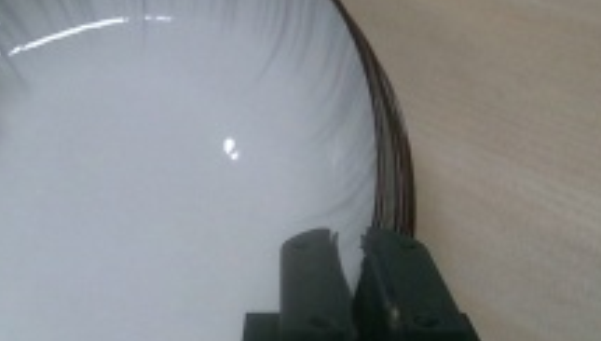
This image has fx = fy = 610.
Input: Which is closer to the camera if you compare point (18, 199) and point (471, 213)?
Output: Point (471, 213).
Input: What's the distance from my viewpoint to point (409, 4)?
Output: 19.7 centimeters.
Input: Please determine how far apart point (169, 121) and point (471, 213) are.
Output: 9.6 centimeters.
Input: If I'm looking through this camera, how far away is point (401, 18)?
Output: 19.6 centimeters.
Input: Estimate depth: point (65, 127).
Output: 20.2 centimeters.
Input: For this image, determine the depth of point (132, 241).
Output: 18.4 centimeters.
